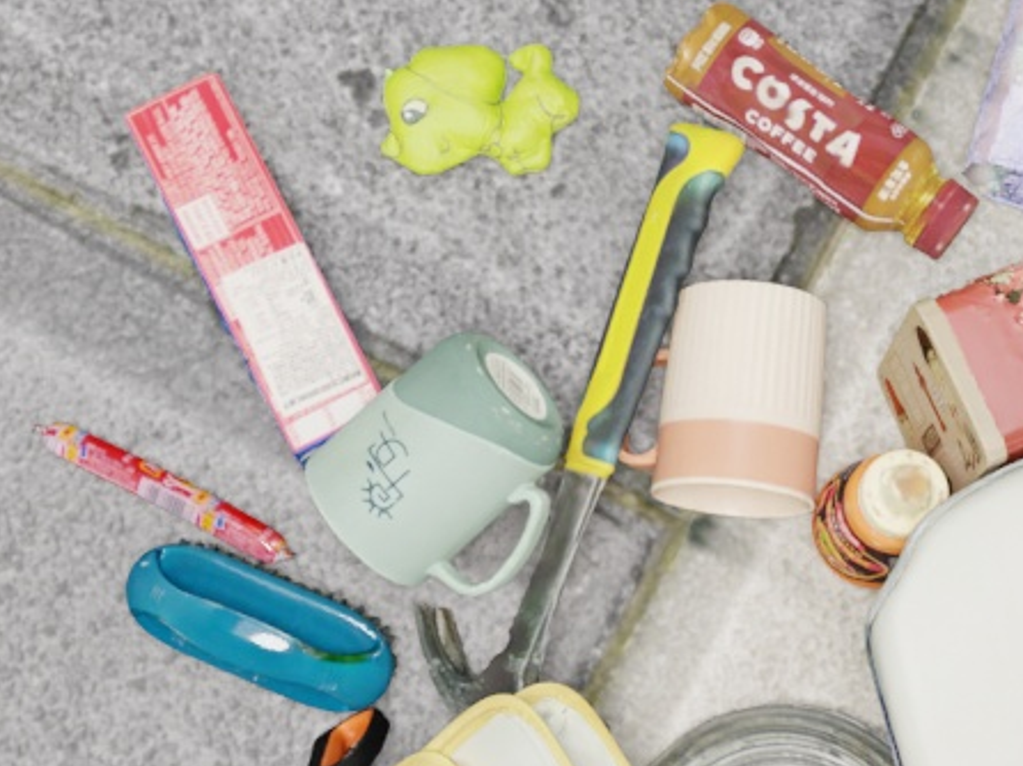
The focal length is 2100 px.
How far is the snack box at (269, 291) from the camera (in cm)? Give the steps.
Edges: (169, 90), (342, 427)
Real size ≈ 19.7 cm
Size in the image = √((342 − 169)² + (427 − 90)²) = 379 px
Distance = focal length × real size / size in the image = 2100 × 19.7 / 379 = 109.2 cm
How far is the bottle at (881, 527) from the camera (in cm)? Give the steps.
Edges: (921, 451), (831, 570)
Real size ≈ 7.3 cm
Size in the image = √((921 − 831)² + (570 − 451)²) = 149 px
Distance = focal length × real size / size in the image = 2100 × 7.3 / 149 = 102.9 cm
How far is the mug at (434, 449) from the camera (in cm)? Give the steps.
Edges: (351, 552), (543, 382)
Real size ≈ 12.4 cm
Size in the image = √((543 − 351)² + (552 − 382)²) = 256 px
Distance = focal length × real size / size in the image = 2100 × 12.4 / 256 = 101.7 cm
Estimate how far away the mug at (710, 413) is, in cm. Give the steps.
Edges: (725, 279), (725, 517)
Real size ≈ 12.2 cm
Size in the image = 517 − 279 = 238 px
Distance = focal length × real size / size in the image = 2100 × 12.2 / 238 = 107.6 cm
